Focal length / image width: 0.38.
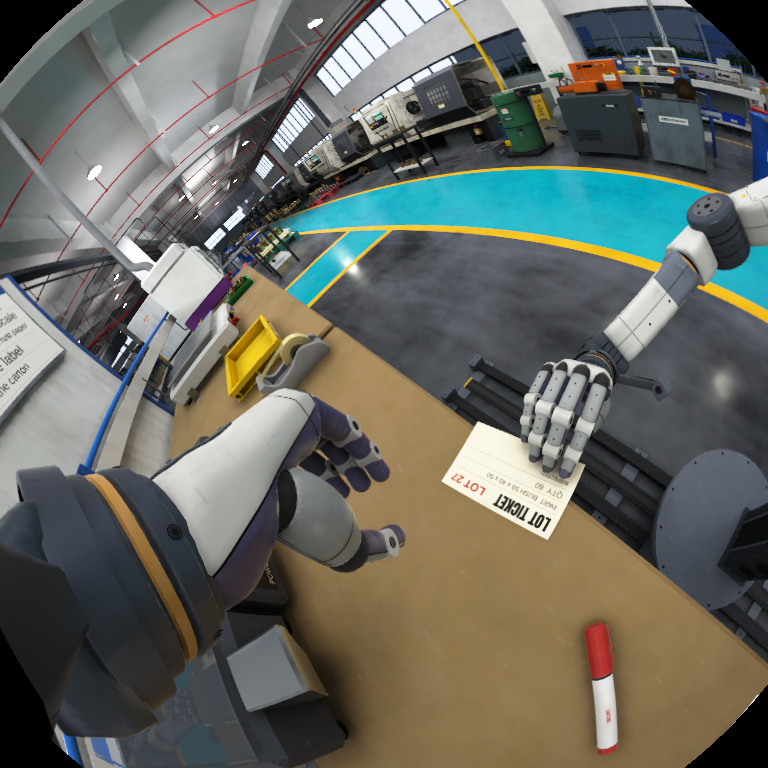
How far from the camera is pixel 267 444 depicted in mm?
93

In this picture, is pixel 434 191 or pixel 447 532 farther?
pixel 434 191

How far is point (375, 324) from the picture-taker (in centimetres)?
212.5

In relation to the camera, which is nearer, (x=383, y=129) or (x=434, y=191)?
(x=434, y=191)

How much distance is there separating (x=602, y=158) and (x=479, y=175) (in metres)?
1.560

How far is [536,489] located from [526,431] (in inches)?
2.19

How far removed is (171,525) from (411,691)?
0.956 ft

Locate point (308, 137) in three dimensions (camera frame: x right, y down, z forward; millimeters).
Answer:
(-3499, -11425, 9935)

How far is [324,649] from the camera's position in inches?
9.07

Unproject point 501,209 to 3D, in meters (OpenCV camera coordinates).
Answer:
(1.046, -1.553, 2.153)

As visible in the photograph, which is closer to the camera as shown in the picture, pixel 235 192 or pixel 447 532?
pixel 447 532

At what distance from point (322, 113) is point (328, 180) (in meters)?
2.848

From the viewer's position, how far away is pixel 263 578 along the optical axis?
0.897 ft

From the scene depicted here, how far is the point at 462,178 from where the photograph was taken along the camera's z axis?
121.43 inches

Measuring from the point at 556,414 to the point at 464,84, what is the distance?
610.7cm

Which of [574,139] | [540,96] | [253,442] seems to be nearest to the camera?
[253,442]

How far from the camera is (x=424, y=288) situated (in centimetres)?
205.3

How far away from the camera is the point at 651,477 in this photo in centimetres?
68.0

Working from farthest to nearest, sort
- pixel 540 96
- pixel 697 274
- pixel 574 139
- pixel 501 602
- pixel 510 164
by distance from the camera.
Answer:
pixel 540 96 > pixel 510 164 > pixel 574 139 > pixel 697 274 > pixel 501 602

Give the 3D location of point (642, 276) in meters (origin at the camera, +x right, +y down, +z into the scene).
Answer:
(1.405, -0.584, 1.082)

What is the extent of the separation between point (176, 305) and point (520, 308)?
85.45 inches

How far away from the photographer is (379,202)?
13.798ft

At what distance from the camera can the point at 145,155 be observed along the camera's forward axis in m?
4.276
